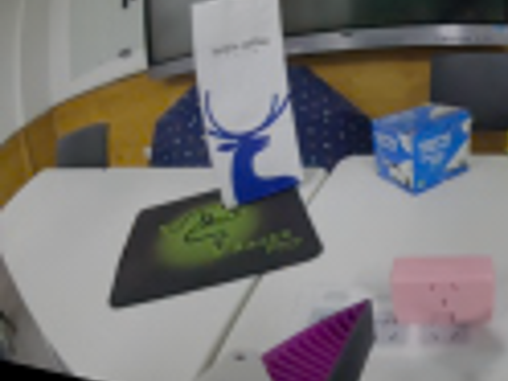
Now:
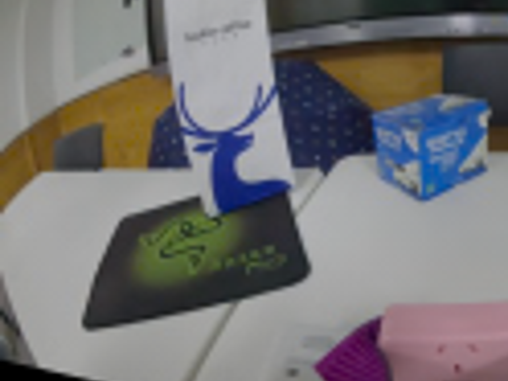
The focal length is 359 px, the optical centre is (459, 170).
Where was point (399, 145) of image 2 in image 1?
[395, 147]
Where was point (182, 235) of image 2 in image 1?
[203, 223]
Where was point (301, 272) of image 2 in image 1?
[315, 250]
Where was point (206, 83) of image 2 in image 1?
[229, 91]
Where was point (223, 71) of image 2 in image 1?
[244, 81]
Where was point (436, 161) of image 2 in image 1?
[426, 161]
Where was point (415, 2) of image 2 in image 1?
[406, 11]
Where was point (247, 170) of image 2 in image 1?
[263, 167]
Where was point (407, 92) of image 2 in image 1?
[397, 97]
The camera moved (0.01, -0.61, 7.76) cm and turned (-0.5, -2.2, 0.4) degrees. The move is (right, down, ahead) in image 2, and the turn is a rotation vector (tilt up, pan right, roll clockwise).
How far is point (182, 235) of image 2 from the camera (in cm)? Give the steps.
Same point in image 1: (203, 223)
Lens distortion: too large to triangulate
Depth ≈ 32.8 cm
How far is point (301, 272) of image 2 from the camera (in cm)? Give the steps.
Same point in image 1: (315, 250)
Lens distortion: too large to triangulate
Depth ≈ 29.4 cm
